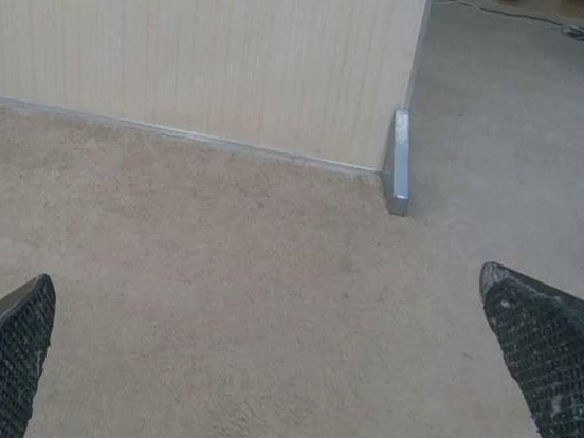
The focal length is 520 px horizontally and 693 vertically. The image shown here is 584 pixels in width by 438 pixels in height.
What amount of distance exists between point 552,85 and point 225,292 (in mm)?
1705

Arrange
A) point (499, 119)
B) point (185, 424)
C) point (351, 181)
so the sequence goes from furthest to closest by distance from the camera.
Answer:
point (499, 119) → point (351, 181) → point (185, 424)

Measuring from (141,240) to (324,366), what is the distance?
0.318 metres

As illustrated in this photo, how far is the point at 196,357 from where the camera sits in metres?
0.611

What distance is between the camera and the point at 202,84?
3.494 ft

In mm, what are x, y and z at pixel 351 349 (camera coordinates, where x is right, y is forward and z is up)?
(76, 683, -130)

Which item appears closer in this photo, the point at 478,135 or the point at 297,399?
the point at 297,399

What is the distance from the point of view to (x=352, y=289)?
2.575 feet

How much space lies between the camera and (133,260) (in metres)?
0.729

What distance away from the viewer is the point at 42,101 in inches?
42.12

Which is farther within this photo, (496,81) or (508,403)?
(496,81)

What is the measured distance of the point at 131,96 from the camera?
1.072m

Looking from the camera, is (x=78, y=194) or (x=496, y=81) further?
(x=496, y=81)

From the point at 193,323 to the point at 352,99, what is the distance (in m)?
0.564

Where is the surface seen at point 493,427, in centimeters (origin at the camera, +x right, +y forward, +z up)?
(23.6, 63.0, -18.7)

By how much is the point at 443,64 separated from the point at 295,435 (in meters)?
1.570

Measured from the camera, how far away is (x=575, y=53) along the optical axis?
2.534 m

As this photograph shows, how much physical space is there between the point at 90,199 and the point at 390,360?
1.679 ft

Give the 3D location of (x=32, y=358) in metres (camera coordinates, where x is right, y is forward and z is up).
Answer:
(-0.055, 0.102, -0.022)

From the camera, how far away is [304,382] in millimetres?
620

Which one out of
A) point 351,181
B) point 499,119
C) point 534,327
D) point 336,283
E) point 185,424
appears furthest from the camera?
point 499,119

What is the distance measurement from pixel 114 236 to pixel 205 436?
336mm

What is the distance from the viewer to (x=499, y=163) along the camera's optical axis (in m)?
1.303
